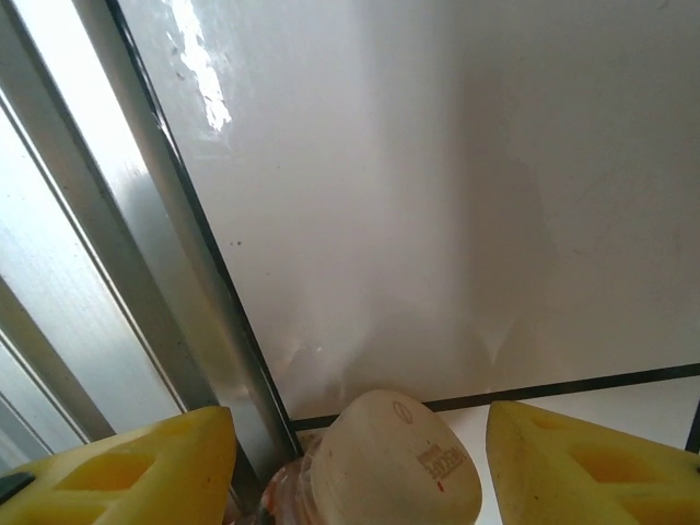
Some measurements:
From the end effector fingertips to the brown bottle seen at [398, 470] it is 16 mm.
